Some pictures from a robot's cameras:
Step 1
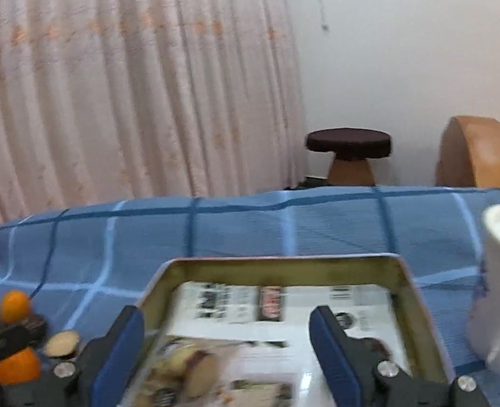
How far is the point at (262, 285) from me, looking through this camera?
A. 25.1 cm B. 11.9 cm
A
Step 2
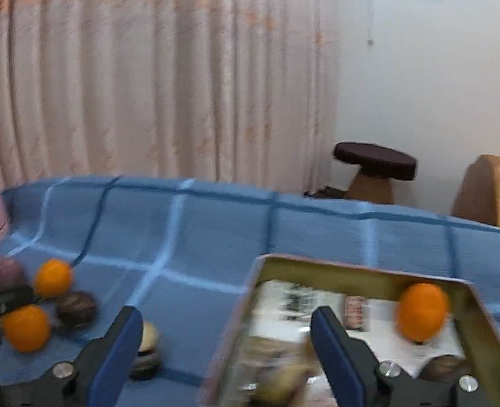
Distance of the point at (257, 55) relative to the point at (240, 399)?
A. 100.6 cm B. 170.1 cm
B
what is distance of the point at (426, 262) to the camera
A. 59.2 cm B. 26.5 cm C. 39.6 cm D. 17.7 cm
B
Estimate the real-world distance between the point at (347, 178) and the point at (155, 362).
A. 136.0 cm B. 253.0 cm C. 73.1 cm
B
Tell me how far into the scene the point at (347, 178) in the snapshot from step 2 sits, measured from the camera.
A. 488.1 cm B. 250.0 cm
B
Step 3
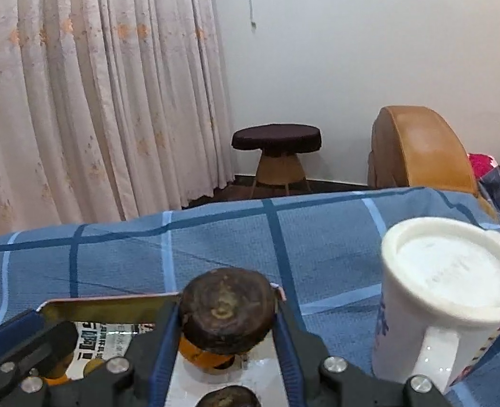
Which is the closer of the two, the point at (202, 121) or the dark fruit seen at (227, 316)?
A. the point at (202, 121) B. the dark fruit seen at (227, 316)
B
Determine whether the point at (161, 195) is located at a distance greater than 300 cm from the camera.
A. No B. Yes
A
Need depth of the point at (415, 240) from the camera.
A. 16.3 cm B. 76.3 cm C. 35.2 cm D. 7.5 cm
A
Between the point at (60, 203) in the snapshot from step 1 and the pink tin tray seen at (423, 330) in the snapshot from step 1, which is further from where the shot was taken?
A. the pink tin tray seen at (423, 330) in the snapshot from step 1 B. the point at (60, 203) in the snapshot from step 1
B
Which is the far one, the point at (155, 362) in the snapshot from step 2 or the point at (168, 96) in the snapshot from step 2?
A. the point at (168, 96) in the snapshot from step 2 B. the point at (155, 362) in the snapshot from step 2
A
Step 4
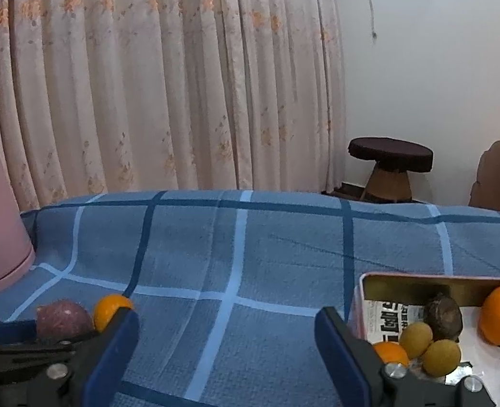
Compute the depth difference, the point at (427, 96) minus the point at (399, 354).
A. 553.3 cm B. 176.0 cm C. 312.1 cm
B
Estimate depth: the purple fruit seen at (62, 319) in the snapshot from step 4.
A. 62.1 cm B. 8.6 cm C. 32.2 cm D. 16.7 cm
D
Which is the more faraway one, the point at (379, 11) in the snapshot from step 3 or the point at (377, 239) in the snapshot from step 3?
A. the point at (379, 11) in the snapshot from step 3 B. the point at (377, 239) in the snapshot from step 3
A
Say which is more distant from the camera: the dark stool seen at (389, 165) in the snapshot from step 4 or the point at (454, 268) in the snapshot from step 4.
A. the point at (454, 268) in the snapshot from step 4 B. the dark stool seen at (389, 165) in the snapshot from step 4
B
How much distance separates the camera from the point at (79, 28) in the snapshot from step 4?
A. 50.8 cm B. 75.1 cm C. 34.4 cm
B
